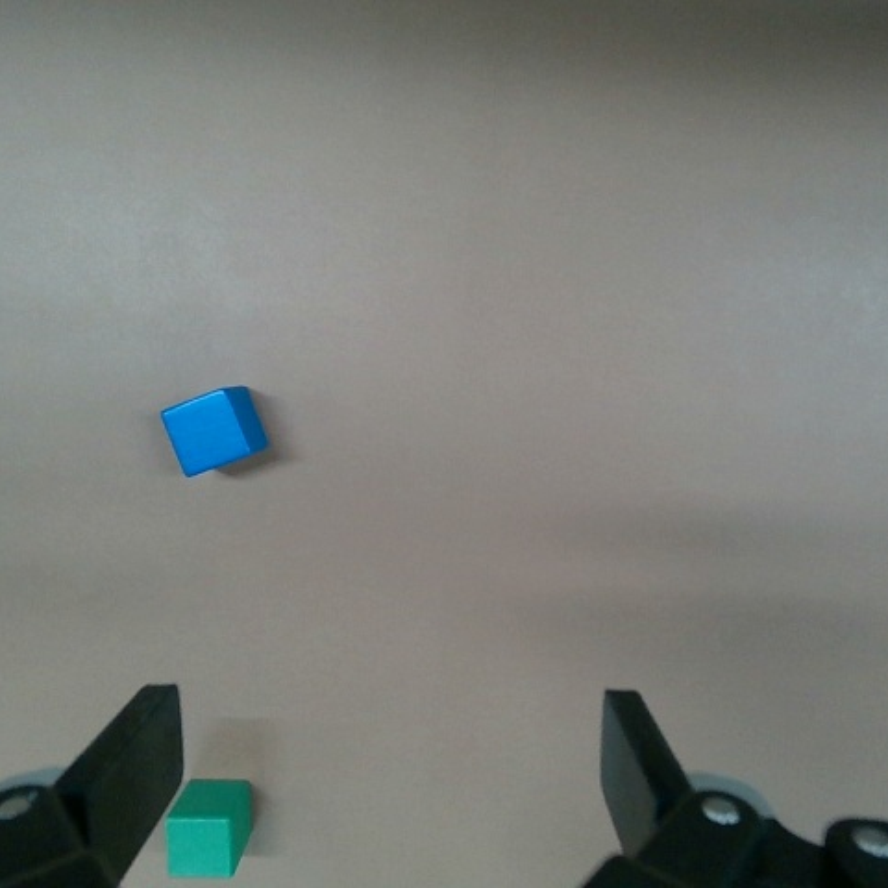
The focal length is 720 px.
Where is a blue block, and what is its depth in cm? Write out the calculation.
Location: (215, 431)
Edges: (172, 447), (258, 413)
Size in pixels = √((258 - 172)² + (447 - 413)²) = 92 px
Actual size ≈ 6.5 cm
Distance = focal length × actual size / size in pixels = 720 × 6.5 / 92 = 50.9 cm
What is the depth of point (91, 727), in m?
0.571
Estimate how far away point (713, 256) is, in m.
0.522
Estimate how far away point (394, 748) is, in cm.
57.1
